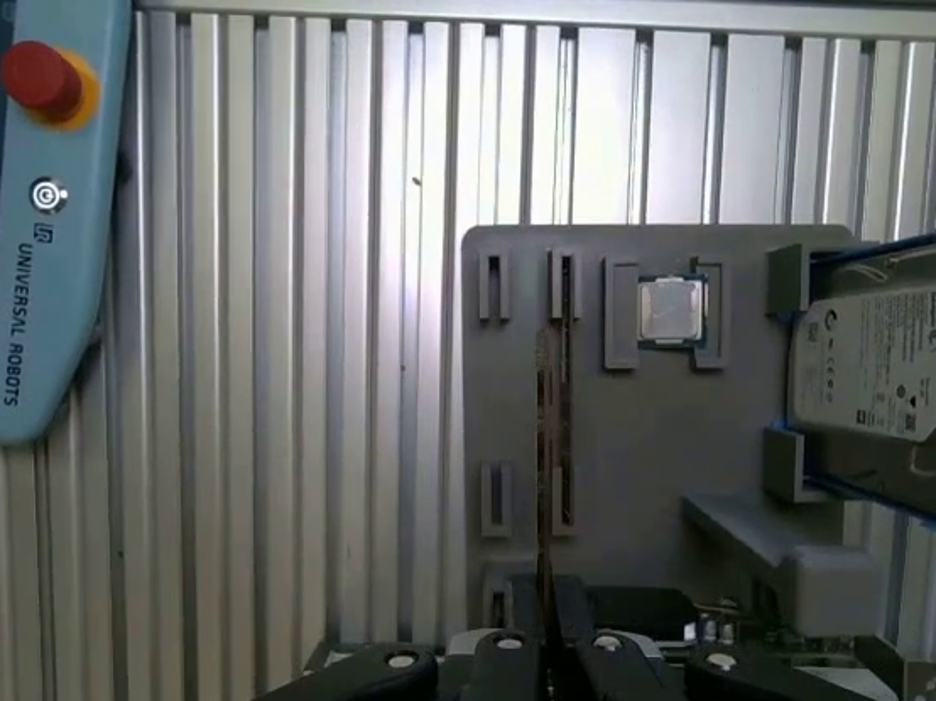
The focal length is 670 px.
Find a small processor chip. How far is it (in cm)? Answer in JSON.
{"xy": [673, 309], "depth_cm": 34.1}
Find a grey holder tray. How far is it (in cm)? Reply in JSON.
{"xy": [661, 456], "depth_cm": 35.7}
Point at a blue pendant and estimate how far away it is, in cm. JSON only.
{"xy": [29, 220], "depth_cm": 31.6}
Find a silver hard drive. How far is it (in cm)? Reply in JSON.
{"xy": [906, 382], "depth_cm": 25.7}
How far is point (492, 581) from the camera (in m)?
0.352
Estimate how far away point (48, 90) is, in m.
0.292
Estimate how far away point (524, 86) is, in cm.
34.5
